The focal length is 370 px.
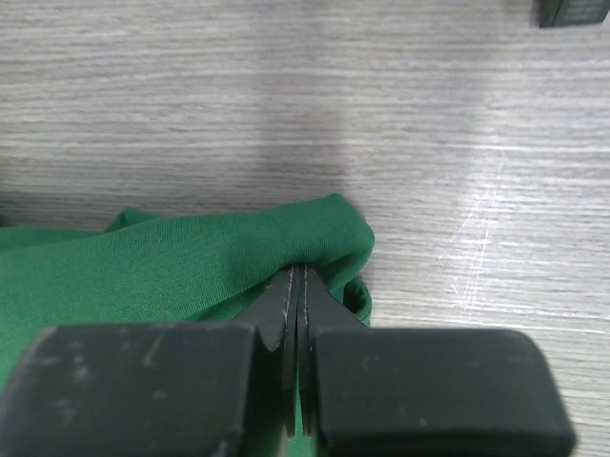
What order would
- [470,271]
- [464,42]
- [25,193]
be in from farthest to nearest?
1. [25,193]
2. [470,271]
3. [464,42]

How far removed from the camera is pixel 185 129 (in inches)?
5.92

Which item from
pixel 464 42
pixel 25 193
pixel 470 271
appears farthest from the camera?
pixel 25 193

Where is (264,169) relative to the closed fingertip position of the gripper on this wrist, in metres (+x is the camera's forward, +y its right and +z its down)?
(0.001, -0.014, -0.041)

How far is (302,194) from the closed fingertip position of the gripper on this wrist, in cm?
3.2

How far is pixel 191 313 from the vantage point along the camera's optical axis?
148 millimetres

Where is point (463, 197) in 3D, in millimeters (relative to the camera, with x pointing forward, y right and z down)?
(142, 60, -12)

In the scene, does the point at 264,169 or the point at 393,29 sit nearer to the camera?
the point at 393,29

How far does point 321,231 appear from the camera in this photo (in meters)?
0.137

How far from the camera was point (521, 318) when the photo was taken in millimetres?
153

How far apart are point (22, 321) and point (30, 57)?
4.42 inches

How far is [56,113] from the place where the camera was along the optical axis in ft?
0.515

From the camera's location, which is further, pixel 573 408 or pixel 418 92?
pixel 573 408

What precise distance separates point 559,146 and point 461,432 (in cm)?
13.7

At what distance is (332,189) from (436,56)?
60 mm

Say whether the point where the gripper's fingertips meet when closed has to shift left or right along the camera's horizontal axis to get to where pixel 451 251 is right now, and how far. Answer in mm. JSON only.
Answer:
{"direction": "right", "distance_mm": 61}

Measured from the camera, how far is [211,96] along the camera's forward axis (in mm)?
145

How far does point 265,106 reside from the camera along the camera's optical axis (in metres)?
0.143

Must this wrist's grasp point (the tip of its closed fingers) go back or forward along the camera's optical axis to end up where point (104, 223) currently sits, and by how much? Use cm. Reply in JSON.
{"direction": "forward", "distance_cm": 2.0}

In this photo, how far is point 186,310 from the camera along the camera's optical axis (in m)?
0.148

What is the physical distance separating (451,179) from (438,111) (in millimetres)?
26

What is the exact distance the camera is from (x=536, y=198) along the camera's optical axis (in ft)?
0.454

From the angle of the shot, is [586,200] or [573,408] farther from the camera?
[573,408]

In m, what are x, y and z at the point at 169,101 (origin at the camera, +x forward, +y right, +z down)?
(0.148, -0.055, -0.051)

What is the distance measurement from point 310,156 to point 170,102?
0.197 ft

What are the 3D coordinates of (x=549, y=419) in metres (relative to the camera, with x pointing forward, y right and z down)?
(0.030, 0.020, 0.016)

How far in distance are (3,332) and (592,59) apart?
25.6cm
